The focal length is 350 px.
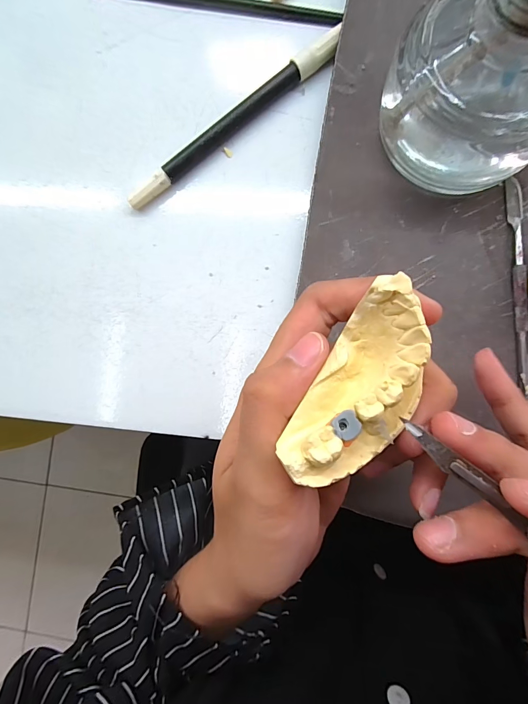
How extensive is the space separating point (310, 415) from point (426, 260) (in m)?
0.11

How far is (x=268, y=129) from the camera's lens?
18.6 centimetres

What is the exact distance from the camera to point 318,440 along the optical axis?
0.10 meters

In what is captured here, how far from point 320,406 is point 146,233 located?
13.8 centimetres

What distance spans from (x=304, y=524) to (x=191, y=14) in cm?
25.7

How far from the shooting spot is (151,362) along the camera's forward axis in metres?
0.18

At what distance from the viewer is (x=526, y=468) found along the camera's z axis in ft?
0.34

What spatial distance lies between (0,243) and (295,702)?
0.29 meters

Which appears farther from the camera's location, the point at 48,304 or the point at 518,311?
the point at 48,304

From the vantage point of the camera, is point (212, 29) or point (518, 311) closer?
point (518, 311)

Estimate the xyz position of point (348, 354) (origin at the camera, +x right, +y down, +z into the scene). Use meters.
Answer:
(0.027, 0.001, 0.111)

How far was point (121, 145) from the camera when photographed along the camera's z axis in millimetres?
192

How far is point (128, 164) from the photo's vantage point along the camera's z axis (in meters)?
0.19

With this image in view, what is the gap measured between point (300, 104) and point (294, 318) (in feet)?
0.43

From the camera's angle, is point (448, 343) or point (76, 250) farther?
point (76, 250)

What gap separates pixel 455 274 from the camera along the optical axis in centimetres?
17.0

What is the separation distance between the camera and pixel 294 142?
184 millimetres

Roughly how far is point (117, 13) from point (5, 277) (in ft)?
0.52

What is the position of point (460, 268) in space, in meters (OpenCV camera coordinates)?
(0.095, -0.040, 0.170)

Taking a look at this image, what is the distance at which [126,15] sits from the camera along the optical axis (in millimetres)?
194

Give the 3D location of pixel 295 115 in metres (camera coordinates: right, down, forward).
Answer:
(0.017, -0.125, 0.185)
